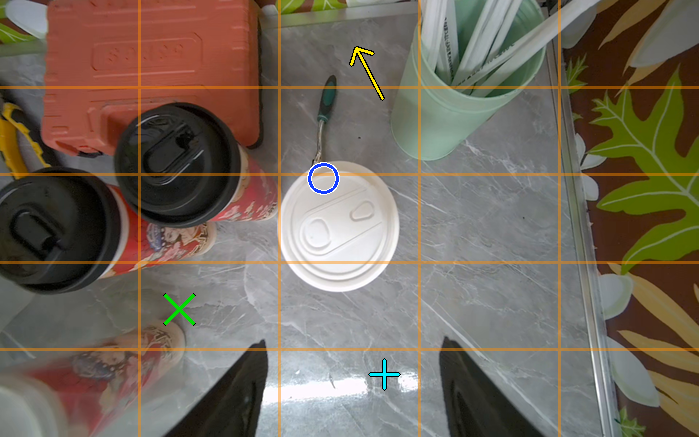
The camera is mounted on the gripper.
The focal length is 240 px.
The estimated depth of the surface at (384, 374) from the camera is 334 millimeters.
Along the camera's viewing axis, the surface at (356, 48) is 367 millimeters out.
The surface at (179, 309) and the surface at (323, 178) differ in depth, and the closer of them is the surface at (323, 178).
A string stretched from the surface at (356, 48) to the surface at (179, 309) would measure 436 millimeters.
